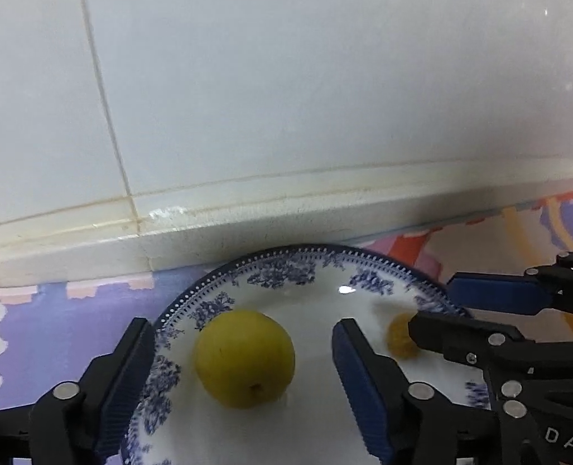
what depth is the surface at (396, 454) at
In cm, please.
6.5 centimeters
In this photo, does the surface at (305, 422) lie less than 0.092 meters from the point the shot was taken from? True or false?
False
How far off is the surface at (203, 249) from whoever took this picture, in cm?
21.7 centimeters
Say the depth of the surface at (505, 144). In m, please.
0.254 meters
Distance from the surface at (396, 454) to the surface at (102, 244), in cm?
19.5 centimeters
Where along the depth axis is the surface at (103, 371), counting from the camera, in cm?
8.0 centimeters
